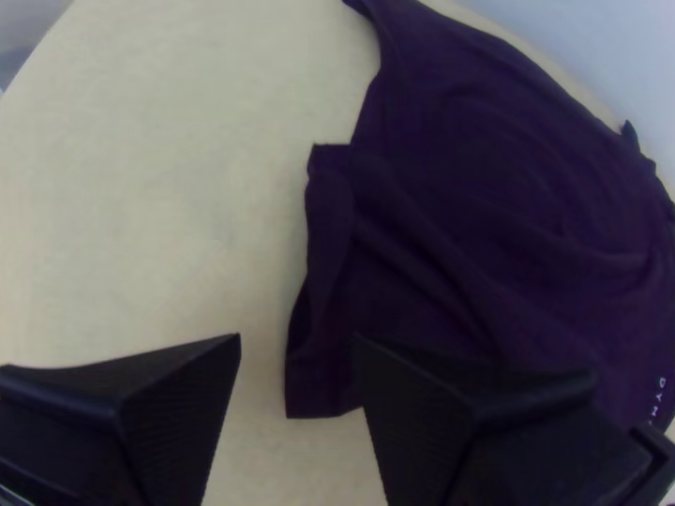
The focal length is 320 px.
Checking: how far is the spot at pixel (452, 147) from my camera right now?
8 inches

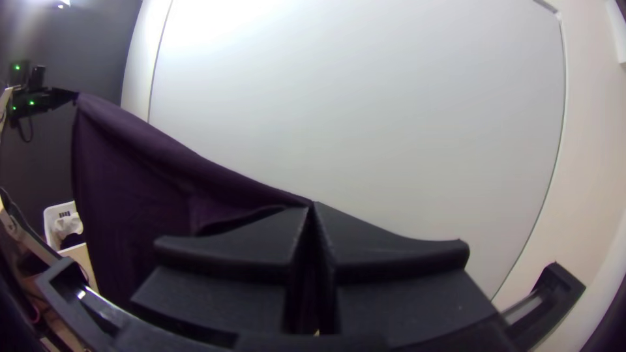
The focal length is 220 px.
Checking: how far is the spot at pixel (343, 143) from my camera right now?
24 inches

